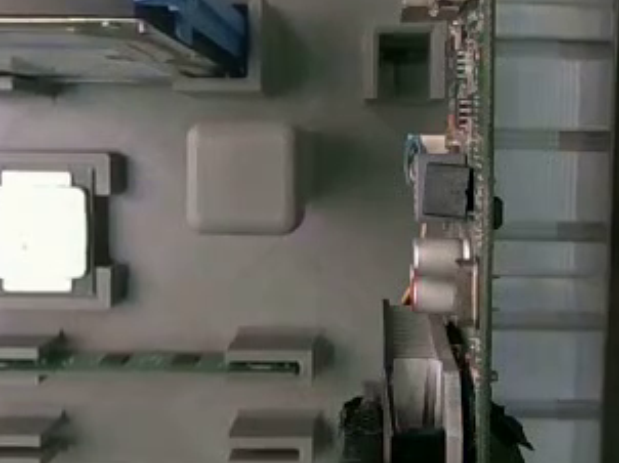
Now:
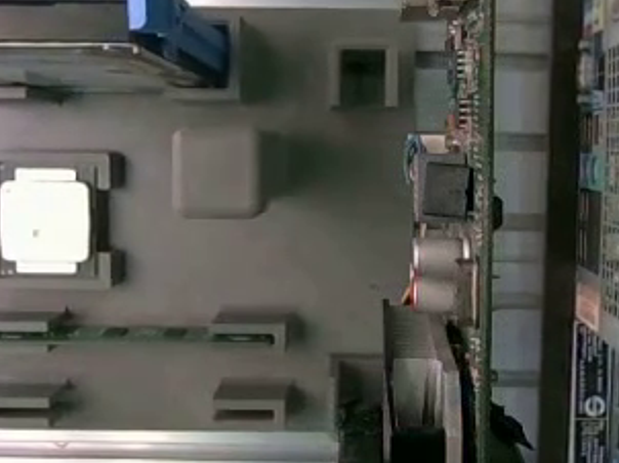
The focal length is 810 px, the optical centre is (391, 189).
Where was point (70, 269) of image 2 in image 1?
[65, 286]
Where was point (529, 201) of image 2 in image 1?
[584, 208]
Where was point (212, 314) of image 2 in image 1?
[228, 338]
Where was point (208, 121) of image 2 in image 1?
[224, 116]
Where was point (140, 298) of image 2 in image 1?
[145, 319]
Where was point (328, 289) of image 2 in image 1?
[360, 309]
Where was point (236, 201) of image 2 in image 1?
[267, 215]
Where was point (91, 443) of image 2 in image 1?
out of view
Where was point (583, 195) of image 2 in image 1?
out of view
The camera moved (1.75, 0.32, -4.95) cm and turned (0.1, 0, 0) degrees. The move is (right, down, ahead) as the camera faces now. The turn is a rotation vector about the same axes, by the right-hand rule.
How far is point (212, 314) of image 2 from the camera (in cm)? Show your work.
In image 1: (228, 338)
Lens distortion: small
Corrected for the turn = (228, 338) rotated by (-0.1, 0, 0) degrees = (228, 339)
Disparity in y = 339 - 314 = 25 px
Pixels from centre = 339 - 189 = 150 px
Depth = (focal length × move down - pixels from centre × move ahead) / disparity = (810 × 0.32 - 150 × (-4.95)) / 25 = (259.2 - (-742.5)) / 25 = 1001.7 / 25 = 40.1 cm
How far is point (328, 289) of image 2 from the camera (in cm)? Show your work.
In image 1: (360, 309)
Lens distortion: small
Corrected for the turn = (360, 309) rotated by (-0.1, 0, 0) degrees = (360, 310)
Disparity in x = 360 - 328 = 32 px
Pixels from centre = 360 - 391 = -31 px
Depth = (focal length × move right - pixels from centre × move ahead) / disparity = (810 × 1.75 - (-31) × (-4.95)) / 32 = (1417.5 - 153.45) / 32 = 1264.05 / 32 = 39.5 cm
